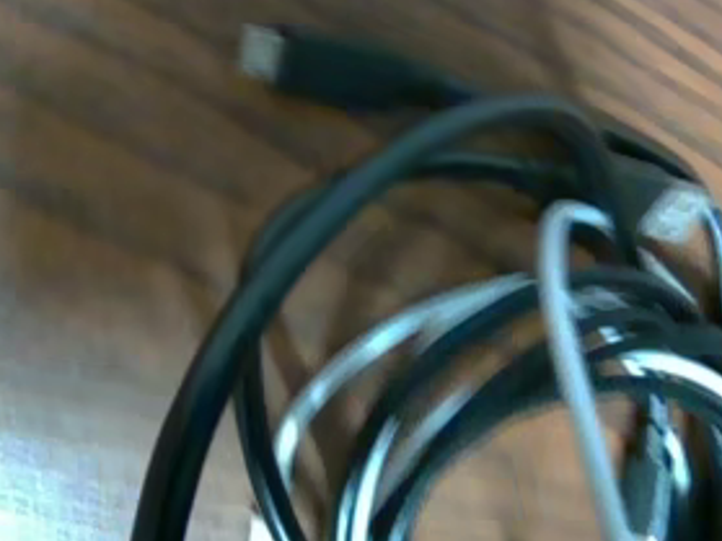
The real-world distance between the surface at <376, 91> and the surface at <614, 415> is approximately 83 millimeters.
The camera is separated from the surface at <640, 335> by 156 millimeters.
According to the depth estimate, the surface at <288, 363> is 147 millimeters from the camera.
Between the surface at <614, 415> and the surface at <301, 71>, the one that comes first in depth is the surface at <301, 71>.
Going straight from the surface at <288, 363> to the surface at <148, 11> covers 62 millimeters.
